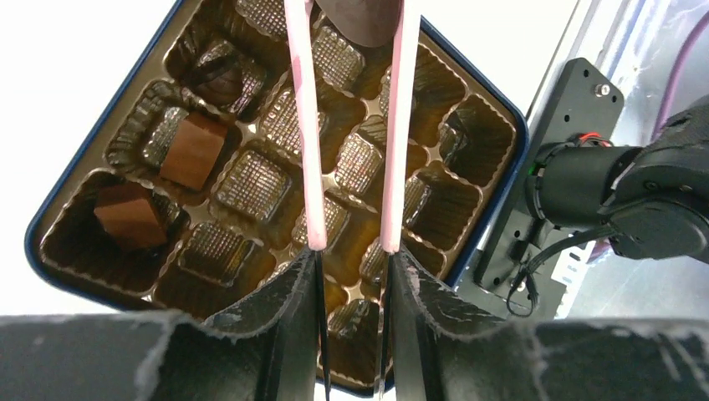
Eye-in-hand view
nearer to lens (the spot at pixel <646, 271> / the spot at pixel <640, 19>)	The spot at pixel <640, 19>
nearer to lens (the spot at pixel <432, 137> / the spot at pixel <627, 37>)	The spot at pixel <432, 137>
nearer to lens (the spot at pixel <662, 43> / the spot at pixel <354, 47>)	The spot at pixel <354, 47>
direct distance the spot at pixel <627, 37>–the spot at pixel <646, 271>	225 millimetres
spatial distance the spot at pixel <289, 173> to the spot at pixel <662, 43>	359 millimetres
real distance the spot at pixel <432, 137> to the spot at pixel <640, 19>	260 millimetres
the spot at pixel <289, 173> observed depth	210 millimetres
